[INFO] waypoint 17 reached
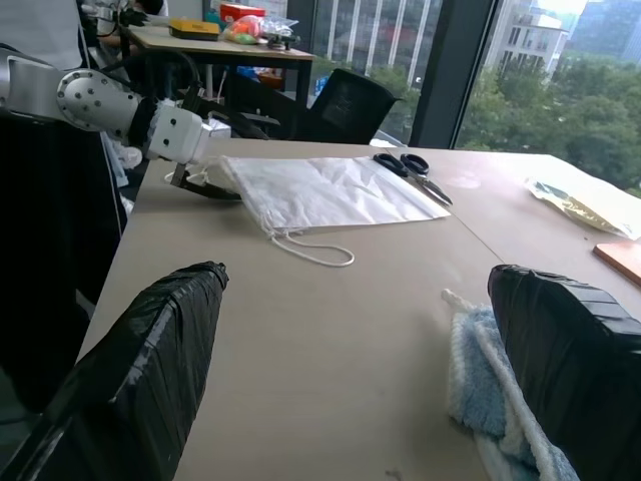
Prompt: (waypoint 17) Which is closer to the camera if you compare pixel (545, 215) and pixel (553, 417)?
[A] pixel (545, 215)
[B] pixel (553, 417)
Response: [B]

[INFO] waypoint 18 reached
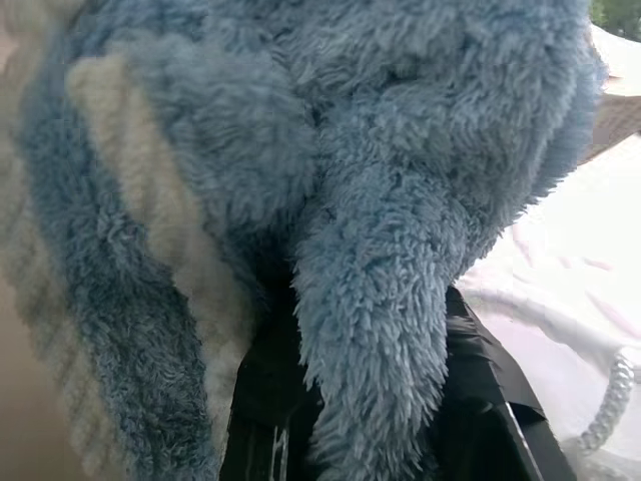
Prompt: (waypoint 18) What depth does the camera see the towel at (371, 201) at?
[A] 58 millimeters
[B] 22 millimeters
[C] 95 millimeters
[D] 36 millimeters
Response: [A]

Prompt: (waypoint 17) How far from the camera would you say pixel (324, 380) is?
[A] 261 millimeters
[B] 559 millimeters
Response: [A]

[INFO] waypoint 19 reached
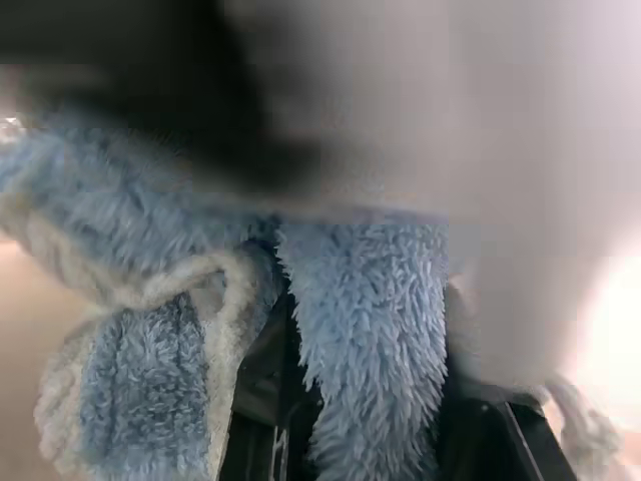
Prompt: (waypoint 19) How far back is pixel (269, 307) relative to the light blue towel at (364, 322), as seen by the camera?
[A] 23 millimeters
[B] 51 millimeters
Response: [A]

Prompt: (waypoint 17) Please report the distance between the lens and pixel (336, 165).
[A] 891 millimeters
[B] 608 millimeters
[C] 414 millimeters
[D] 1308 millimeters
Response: [B]

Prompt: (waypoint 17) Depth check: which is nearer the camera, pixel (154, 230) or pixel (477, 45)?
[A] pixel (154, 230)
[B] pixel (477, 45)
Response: [A]

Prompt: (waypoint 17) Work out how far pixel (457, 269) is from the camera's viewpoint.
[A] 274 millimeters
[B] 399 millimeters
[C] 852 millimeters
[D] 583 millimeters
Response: [B]

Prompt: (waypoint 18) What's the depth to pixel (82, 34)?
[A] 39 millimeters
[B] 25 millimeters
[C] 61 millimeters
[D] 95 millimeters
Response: [C]

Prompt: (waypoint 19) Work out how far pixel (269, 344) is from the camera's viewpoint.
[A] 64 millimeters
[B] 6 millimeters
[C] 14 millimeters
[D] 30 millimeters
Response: [A]

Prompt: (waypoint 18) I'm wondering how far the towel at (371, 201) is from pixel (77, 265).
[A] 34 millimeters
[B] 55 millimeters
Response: [B]

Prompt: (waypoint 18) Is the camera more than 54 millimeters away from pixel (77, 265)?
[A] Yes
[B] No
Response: [A]

